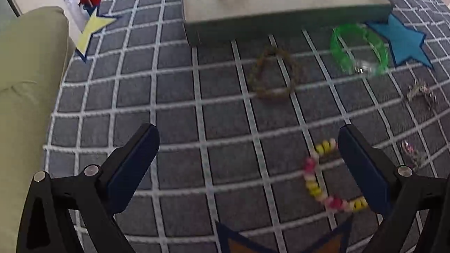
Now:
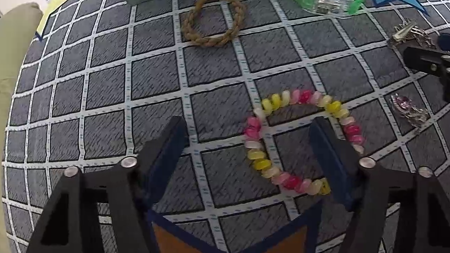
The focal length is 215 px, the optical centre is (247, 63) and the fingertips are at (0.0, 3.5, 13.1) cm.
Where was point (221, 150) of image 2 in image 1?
[286, 181]
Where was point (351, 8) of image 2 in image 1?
[377, 71]
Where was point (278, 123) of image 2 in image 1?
[325, 161]
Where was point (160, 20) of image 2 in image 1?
[224, 67]
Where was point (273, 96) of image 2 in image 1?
[323, 142]
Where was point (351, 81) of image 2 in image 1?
[374, 131]
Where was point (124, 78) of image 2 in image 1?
[196, 119]
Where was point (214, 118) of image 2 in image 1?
[280, 157]
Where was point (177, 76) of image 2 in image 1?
[247, 122]
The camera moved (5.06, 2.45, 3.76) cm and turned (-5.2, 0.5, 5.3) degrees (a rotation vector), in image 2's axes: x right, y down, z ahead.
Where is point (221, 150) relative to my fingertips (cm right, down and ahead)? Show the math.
Match in image 1: (286, 181)
Lens distortion: too large to triangulate
Depth by eye ≈ 11.5 cm
Right of the camera ≈ -1.5 cm
Down from the camera ≈ 5.0 cm
From the fingertips = (right, down, depth) − fingertips = (-1.5, 5.0, 11.5) − (0.0, 3.5, 13.1) = (-1.5, 1.5, -1.6) cm
Between the fingers? maybe
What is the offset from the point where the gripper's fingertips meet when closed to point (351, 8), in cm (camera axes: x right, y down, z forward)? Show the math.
Match in image 1: (377, 71)
Lens distortion: too large to triangulate
Depth by eye ≈ 16.9 cm
Right of the camera ≈ 9.1 cm
Down from the camera ≈ -4.8 cm
From the fingertips = (right, down, depth) − fingertips = (9.1, -4.8, 16.9) − (0.0, 3.5, 13.1) = (9.1, -8.3, 3.8) cm
Between the fingers? no
